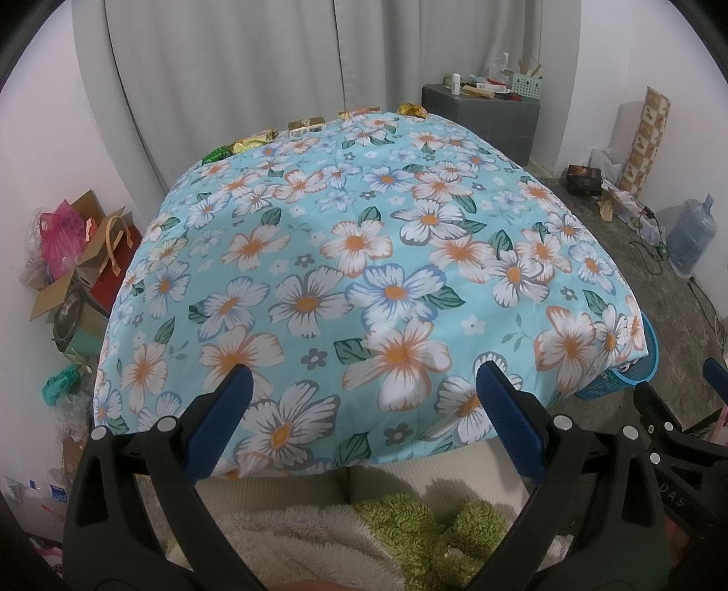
The small box seen at <306, 124> and the blue flowered cloth seen at <364, 255> sit about 0.400m from each other.
Taking depth into account, the surface at <152, 267> and the surface at <510, 95> are 1.497m apart.
The distance separating the surface at <366, 416> and the surface at <284, 295> is roughly 0.117m.
